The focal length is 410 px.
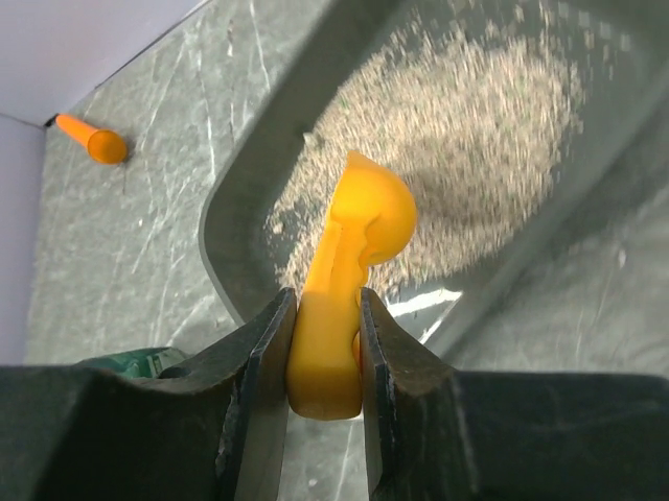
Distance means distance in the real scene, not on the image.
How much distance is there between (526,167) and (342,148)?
0.163 m

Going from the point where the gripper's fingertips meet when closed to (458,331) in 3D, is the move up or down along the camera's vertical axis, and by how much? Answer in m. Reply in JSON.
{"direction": "down", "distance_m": 0.043}

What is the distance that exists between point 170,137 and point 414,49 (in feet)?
1.156

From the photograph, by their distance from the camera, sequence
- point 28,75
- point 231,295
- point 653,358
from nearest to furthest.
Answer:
point 653,358 < point 231,295 < point 28,75

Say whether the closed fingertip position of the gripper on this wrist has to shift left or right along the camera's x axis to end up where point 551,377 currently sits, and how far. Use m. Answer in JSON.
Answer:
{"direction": "right", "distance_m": 0.023}

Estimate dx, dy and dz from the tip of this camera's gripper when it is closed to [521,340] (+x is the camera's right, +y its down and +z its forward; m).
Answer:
(0.127, 0.045, 0.129)

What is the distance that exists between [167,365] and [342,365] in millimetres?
285

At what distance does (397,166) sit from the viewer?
0.345 meters

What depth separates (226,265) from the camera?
1.235 feet

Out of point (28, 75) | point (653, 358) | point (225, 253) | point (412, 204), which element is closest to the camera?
point (412, 204)

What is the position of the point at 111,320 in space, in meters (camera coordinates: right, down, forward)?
(-0.315, 0.099, 0.555)

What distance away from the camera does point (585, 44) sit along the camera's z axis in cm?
28.3

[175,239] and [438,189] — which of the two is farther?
[175,239]

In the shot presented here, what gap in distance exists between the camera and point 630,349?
0.803ft

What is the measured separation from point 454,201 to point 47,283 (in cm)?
68.9

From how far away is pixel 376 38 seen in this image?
0.379m

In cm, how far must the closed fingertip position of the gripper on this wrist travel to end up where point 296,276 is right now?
24.1

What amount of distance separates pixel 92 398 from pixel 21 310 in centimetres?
88.3

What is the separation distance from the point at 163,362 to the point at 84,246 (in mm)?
389

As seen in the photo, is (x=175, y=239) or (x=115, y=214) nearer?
(x=175, y=239)

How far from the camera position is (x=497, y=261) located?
0.961 feet

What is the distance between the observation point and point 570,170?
0.276 m

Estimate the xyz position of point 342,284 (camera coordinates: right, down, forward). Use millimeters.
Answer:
(0, 13, 147)

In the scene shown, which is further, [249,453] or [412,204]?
[412,204]

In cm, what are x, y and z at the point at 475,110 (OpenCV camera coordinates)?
(10.3, -10.7, 31.7)

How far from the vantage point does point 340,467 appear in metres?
0.334

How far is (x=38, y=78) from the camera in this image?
0.700 m
